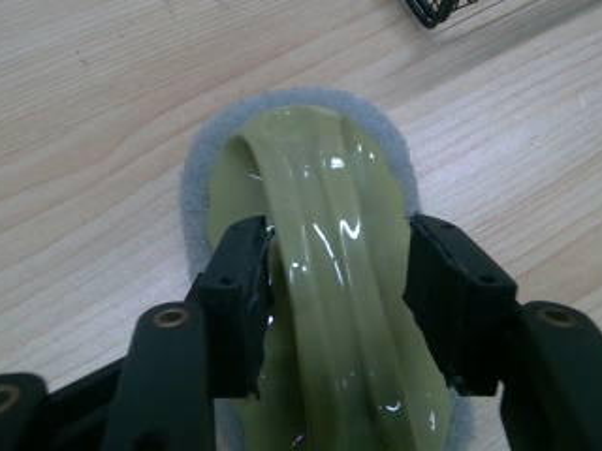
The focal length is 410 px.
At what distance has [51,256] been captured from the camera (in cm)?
14.9

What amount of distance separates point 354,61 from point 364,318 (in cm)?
11.9

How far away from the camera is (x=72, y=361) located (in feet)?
0.459

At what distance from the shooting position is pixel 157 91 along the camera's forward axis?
167 mm

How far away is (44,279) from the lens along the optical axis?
147 millimetres

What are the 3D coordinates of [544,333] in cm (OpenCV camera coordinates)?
(3.8, 1.7, 6.4)

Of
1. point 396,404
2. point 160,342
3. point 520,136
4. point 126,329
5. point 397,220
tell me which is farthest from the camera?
point 520,136

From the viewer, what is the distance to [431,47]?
17.3 centimetres

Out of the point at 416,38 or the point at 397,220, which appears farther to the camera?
the point at 416,38

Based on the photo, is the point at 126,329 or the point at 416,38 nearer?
the point at 126,329

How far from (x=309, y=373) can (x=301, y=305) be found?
15 millimetres

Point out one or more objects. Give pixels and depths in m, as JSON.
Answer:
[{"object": "glossy yellow-green handle", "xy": [332, 233], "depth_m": 0.100}]

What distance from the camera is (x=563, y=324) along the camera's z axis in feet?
0.217

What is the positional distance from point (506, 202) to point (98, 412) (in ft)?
0.488

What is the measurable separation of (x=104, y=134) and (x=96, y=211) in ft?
0.106

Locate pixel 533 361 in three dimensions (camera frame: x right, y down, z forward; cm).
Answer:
(3.5, 2.1, 6.2)

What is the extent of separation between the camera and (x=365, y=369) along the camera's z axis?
9.2 centimetres

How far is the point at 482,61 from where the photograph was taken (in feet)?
0.563
